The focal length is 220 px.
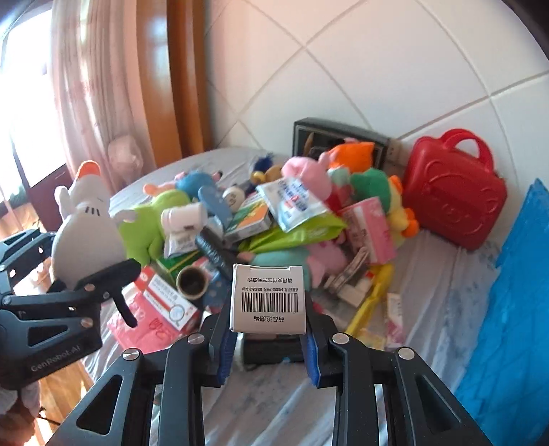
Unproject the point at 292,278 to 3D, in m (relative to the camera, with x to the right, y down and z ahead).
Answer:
(0.008, 0.024, 0.094)

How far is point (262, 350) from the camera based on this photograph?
0.264 m

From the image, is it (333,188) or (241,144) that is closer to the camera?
(333,188)

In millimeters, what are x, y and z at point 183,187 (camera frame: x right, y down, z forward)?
(-221, -89, 506)

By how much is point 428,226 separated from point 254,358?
1.720 ft

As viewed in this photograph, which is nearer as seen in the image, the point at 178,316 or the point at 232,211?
the point at 178,316

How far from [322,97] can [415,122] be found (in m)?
0.305

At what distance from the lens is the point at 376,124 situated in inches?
23.18

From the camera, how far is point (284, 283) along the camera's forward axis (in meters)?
0.094

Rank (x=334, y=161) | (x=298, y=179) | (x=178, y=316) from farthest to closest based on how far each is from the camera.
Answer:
(x=334, y=161)
(x=298, y=179)
(x=178, y=316)

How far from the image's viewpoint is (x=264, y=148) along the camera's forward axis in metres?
0.881

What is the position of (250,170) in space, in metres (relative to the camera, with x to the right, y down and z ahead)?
(-0.082, -0.180, 0.735)

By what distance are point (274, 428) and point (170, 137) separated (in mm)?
1126

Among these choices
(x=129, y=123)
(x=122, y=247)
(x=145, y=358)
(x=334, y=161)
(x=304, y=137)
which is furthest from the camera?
(x=129, y=123)

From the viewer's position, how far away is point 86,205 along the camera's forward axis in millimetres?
124

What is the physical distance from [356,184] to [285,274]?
0.361m

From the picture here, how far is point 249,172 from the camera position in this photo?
72.4 cm

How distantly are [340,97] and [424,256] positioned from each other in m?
0.523

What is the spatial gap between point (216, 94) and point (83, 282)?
970 millimetres

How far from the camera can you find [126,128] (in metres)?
1.287

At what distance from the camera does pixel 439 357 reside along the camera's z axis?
0.247 metres

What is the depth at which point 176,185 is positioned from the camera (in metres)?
0.521

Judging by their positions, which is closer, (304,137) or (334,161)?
(334,161)
